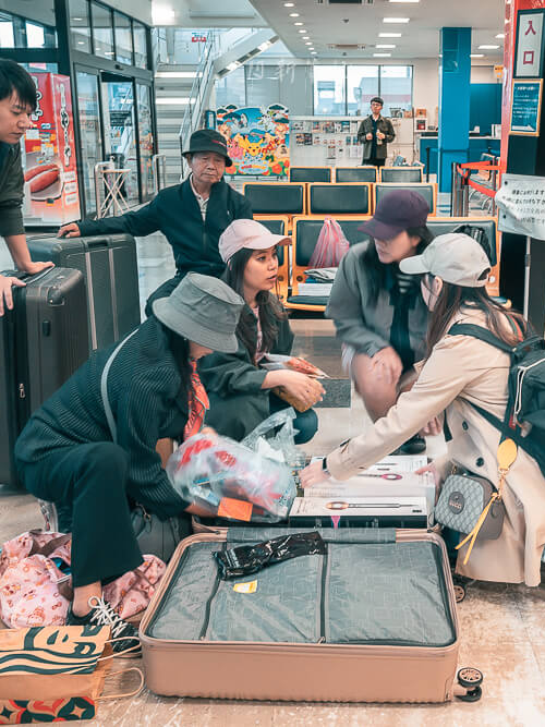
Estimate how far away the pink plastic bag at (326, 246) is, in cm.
547.3
